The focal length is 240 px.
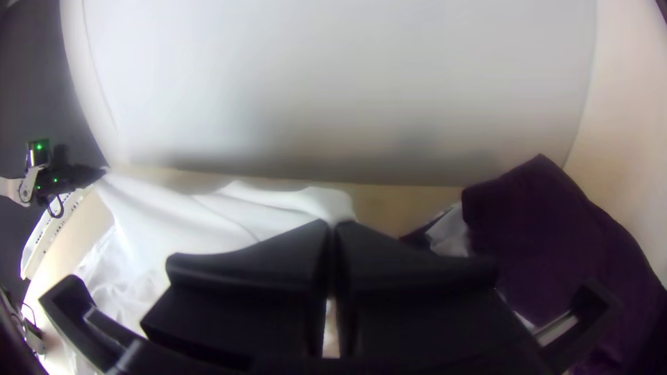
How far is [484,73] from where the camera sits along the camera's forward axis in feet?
1.235

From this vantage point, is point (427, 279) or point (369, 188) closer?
point (427, 279)

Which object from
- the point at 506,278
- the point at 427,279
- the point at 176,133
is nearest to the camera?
the point at 427,279

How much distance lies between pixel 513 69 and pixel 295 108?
18.14 inches

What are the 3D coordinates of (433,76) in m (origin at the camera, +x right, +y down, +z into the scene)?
(0.185, -0.153, 0.399)

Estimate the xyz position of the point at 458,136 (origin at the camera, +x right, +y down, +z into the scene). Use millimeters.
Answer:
(283, -52, 493)

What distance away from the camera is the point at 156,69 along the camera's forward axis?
15.93 inches

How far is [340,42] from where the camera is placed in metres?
0.369

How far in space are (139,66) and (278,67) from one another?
1.205 ft

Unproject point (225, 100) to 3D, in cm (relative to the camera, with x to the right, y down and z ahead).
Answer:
(-23.4, -12.6, 46.5)

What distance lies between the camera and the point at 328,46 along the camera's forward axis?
37.6cm

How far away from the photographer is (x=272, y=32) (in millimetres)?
360

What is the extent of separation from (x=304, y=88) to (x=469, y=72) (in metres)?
0.321

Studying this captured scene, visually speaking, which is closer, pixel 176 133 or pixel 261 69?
pixel 261 69

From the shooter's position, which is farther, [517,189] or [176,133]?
[176,133]

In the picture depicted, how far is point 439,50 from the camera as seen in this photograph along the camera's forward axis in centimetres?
35.9

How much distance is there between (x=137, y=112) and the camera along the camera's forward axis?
491mm

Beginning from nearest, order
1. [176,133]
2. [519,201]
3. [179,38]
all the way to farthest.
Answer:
[519,201] → [179,38] → [176,133]

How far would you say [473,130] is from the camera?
0.477 m

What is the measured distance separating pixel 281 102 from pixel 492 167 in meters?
0.553

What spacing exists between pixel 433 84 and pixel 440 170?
24.4 centimetres

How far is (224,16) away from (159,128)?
1.268ft

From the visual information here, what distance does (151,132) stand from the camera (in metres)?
0.544
